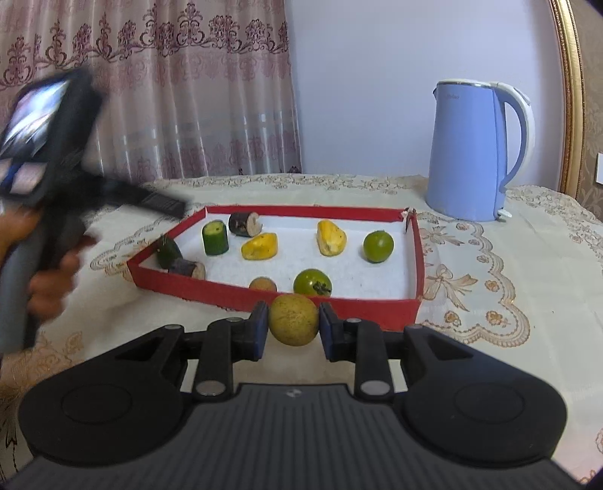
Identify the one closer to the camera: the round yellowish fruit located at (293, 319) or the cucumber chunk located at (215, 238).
The round yellowish fruit sits closer.
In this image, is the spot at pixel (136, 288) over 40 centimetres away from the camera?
No
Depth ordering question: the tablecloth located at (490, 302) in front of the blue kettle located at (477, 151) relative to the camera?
Yes
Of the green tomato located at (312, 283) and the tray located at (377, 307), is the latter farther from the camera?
No
